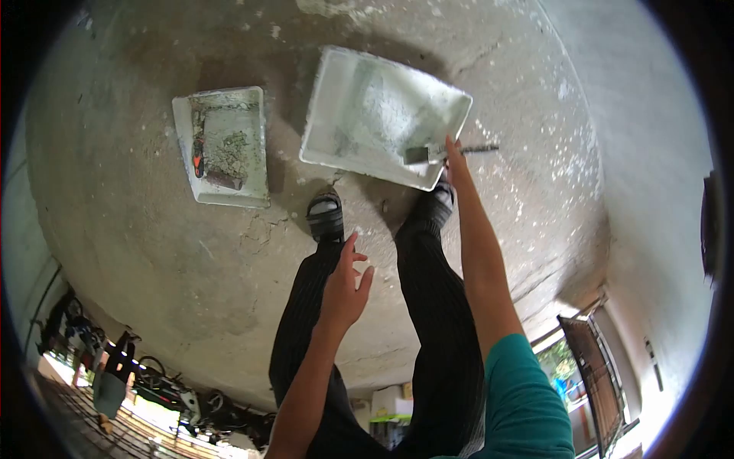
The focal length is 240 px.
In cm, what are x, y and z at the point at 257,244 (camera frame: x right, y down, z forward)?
(-36.9, 4.7, 77.9)

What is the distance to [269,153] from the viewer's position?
587 millimetres

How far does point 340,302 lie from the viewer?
1.149ft

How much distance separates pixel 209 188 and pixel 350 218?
0.457 metres

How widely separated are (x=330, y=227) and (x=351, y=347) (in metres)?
0.927

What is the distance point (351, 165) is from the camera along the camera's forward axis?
1.812 ft

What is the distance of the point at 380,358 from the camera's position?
4.550 feet

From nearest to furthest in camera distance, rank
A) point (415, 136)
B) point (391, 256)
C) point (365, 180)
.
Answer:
point (415, 136) < point (365, 180) < point (391, 256)

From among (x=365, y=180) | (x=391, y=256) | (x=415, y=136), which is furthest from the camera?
(x=391, y=256)

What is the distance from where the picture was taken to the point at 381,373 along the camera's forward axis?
1.560 metres

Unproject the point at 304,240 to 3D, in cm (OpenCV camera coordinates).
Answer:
(-18.6, 3.0, 75.8)

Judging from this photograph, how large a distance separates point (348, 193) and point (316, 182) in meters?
0.097

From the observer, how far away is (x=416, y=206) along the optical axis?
67.2 cm

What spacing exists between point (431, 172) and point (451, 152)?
119mm

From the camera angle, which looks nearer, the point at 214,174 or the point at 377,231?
the point at 214,174

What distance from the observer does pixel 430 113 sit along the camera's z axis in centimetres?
49.6

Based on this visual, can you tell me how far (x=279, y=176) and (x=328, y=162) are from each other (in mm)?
180

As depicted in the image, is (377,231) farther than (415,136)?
Yes

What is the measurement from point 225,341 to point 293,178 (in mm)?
1366

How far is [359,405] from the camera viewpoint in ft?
6.961

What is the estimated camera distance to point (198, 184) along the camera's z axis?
0.606m

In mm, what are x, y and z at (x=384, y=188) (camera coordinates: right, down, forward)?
(66, -121, 652)
